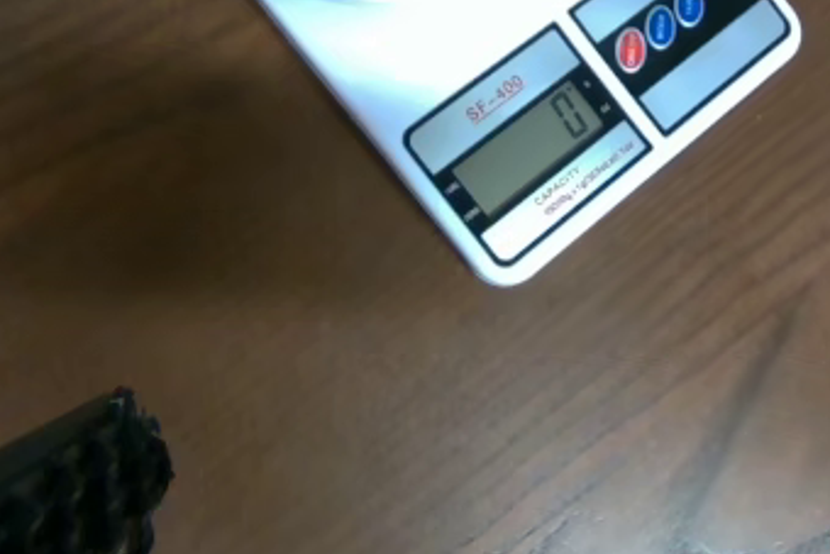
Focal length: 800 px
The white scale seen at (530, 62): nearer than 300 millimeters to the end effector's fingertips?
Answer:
Yes.
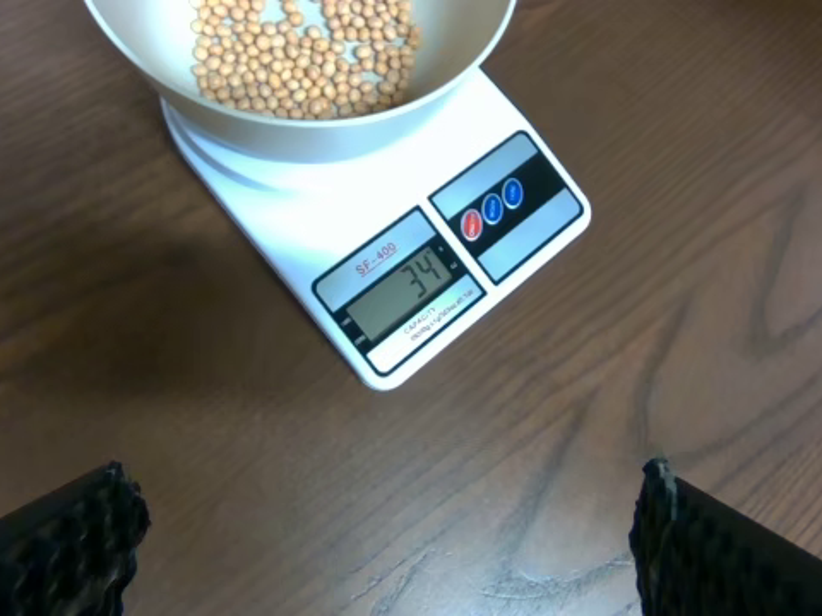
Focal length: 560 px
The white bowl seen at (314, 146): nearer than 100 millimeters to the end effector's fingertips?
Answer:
No.
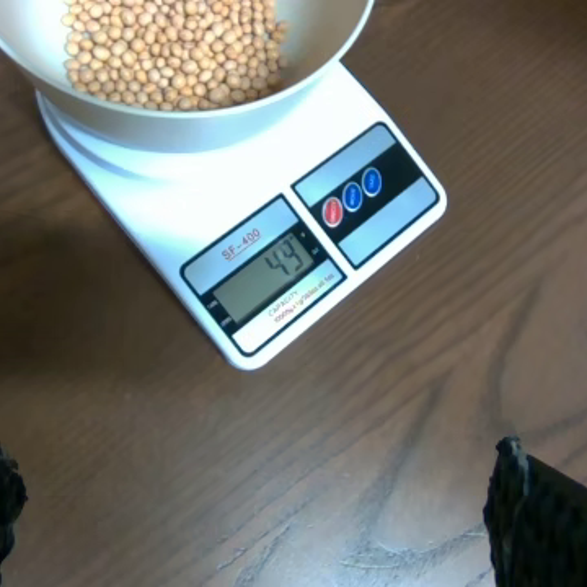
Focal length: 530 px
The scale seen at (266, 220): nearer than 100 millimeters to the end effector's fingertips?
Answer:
No.
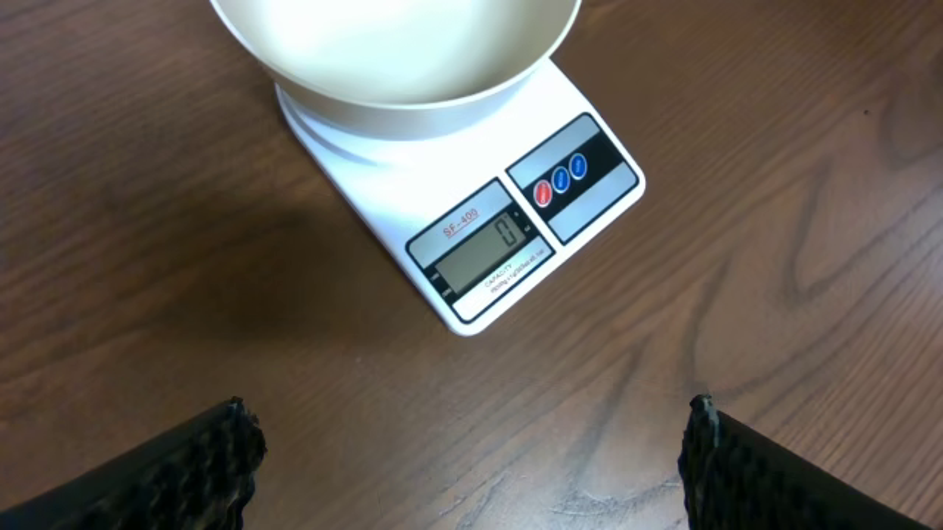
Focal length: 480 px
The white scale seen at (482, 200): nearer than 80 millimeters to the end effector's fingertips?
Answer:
No.
